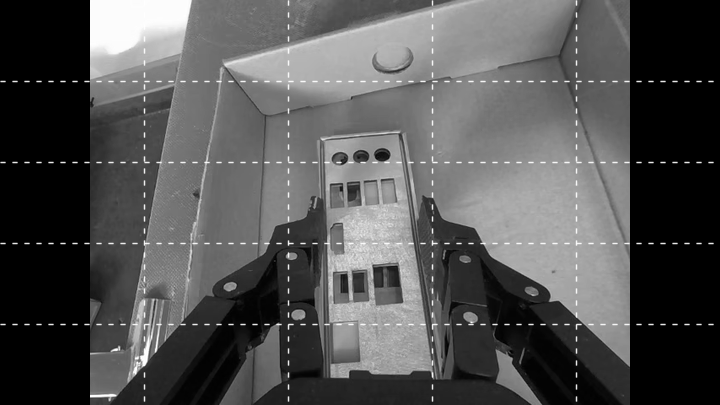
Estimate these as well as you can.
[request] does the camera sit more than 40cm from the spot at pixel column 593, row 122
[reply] no
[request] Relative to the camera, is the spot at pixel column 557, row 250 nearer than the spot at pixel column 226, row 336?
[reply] no
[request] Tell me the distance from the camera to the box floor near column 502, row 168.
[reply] 20.8cm from the camera.
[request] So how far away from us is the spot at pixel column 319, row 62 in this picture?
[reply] It's about 22.0cm away.
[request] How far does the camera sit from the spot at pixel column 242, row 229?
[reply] It's about 21.3cm away.
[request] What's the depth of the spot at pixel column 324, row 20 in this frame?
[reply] 28.8cm or so.
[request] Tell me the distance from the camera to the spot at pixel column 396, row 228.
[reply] Roughly 16.7cm.
